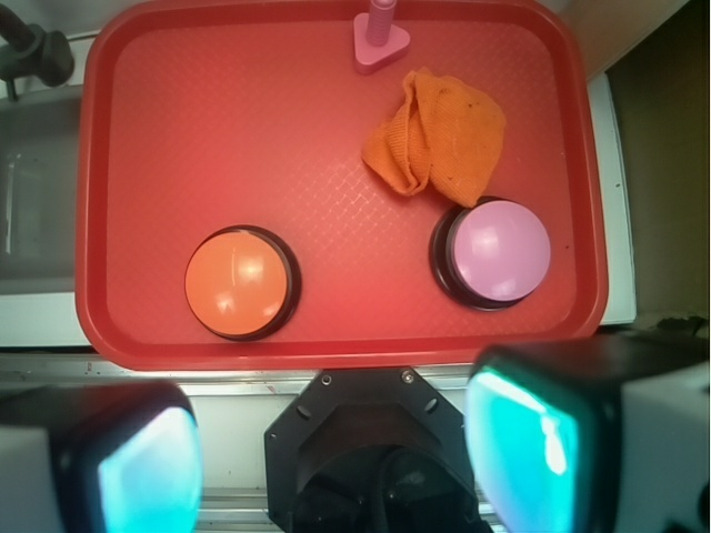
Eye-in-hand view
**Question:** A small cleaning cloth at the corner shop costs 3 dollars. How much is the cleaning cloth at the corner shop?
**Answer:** The cleaning cloth costs 3 dollars.

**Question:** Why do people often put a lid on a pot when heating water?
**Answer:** A lid traps the heat, so the water boils sooner.

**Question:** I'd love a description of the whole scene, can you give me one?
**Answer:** A red tray with rounded corners fills most of the view, with an orange domed button on the left and a pink-lilac one on the right. A crumpled orange cloth lies near the upper right, and a pink plastic piece with a triangular end sits at the top. At the bottom are dark gripper parts with glowing blue-green surfaces, and a grey container is partly visible on the left.

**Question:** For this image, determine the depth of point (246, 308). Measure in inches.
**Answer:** 9.6 inches

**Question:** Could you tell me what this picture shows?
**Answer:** It shows a red tray holding two round domed buttons, a crumpled orange cloth and a pink plastic piece, with a gripper at the bottom edge.

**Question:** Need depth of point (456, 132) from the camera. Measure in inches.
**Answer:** 10.0 inches

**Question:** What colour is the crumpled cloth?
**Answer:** Bright orange.

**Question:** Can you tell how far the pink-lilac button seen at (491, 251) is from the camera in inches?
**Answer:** 9.7 inches

